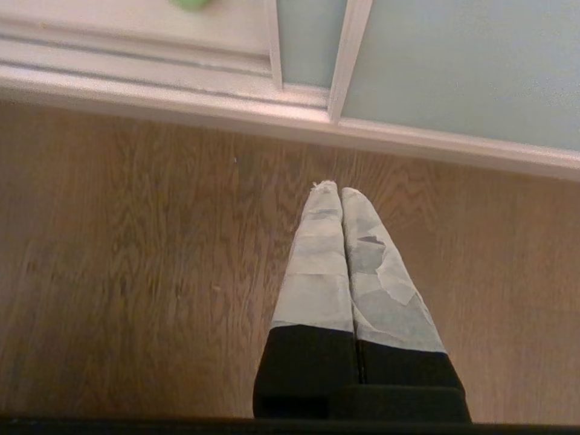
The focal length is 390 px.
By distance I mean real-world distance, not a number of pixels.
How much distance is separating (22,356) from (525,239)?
813 millimetres

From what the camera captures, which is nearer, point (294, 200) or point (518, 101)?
point (518, 101)

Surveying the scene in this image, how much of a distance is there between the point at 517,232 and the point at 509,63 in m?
0.338

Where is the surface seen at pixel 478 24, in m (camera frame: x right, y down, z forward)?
(0.166, -0.170, 0.338)

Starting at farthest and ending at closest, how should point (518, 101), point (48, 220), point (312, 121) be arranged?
point (48, 220), point (312, 121), point (518, 101)

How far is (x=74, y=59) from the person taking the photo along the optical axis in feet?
1.943

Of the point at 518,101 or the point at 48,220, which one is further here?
the point at 48,220

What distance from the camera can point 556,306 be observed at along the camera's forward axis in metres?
0.613

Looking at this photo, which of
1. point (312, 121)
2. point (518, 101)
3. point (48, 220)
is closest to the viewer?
point (518, 101)

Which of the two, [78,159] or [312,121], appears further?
[78,159]

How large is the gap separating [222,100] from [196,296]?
0.992 ft

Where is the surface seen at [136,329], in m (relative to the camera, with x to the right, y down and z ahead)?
(-0.237, 0.173, 0.604)

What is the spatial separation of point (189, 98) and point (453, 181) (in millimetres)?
439

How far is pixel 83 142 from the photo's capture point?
645mm

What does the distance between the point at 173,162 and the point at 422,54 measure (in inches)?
16.38

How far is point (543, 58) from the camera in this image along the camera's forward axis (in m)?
0.369

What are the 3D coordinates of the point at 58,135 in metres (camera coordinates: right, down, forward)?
(-0.380, -0.134, 0.647)

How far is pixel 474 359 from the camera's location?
0.598 metres

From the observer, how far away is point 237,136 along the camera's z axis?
645 mm

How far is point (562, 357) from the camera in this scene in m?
0.602

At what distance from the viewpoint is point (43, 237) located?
624mm

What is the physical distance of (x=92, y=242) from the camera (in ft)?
2.044

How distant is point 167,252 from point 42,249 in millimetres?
196
